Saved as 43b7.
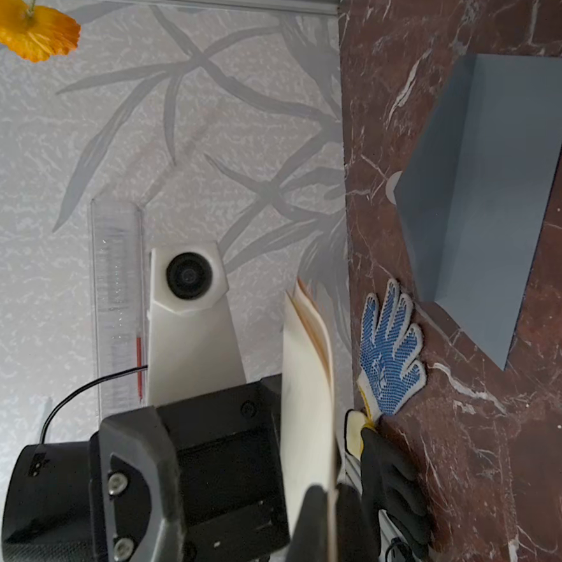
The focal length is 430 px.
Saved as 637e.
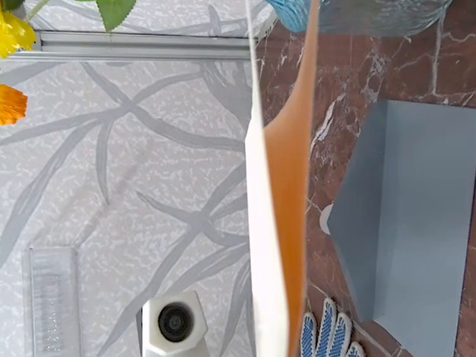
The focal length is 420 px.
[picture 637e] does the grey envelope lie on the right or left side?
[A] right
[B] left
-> A
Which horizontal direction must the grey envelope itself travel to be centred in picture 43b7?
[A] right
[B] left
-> B
